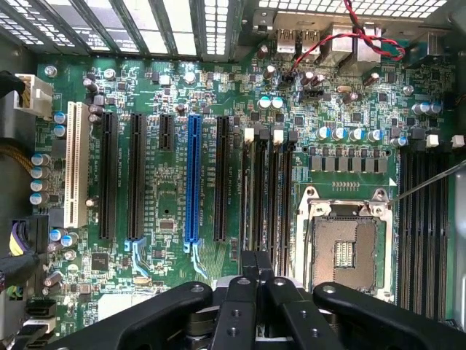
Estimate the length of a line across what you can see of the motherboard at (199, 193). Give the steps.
Physical size ≈ 26.7 cm
Opposite edges: (41, 196), (398, 191)
Apparent size = √((398 − 41)² + (196 − 191)²) = 357 px
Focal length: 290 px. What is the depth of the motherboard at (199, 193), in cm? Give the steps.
Depth = focal length × physical size / apparent size = 290 × 26.7 / 357 = 21.7 cm
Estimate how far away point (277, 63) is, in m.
0.217
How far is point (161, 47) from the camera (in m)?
0.198
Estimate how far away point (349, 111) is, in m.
0.222
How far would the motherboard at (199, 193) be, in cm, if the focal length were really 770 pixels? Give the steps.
Depth = focal length × physical size / apparent size = 770 × 26.7 / 357 = 57.6 cm
